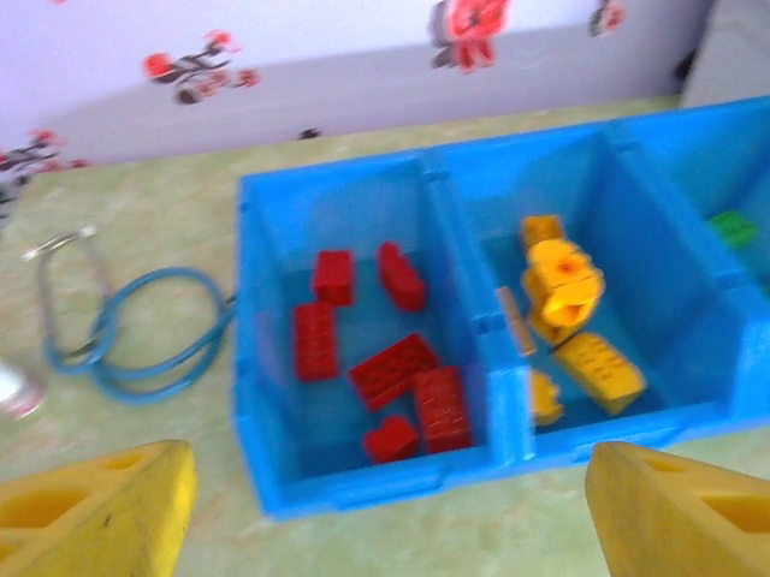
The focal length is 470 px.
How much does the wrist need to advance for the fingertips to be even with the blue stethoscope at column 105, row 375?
23.4 cm
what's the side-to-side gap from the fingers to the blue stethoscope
24.0 cm to the left
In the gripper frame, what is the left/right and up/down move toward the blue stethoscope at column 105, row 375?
24.0 cm to the left, 18.3 cm down
